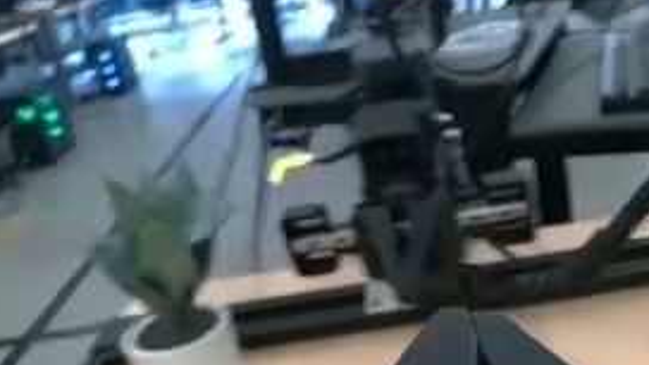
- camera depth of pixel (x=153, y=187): 0.69 m
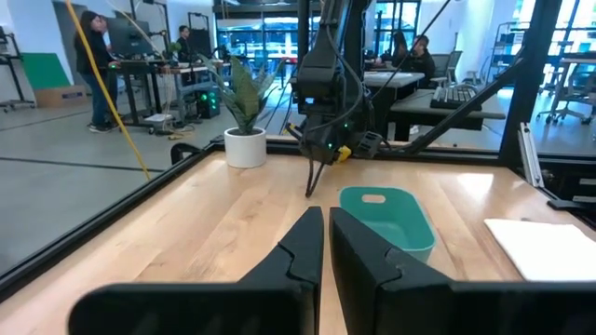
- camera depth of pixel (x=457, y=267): 0.36 m
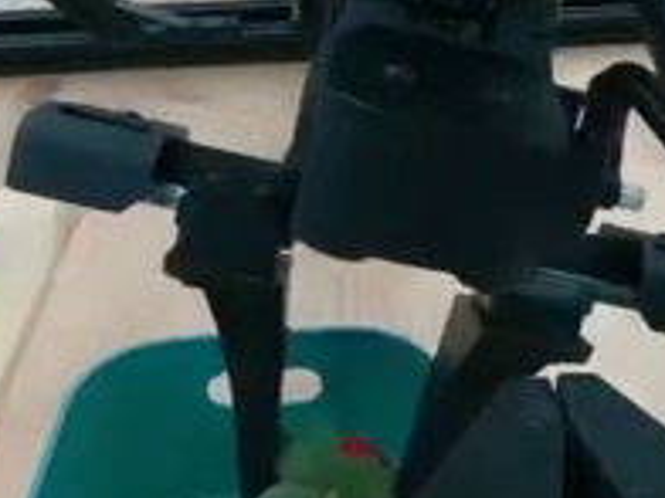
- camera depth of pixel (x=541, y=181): 0.22 m
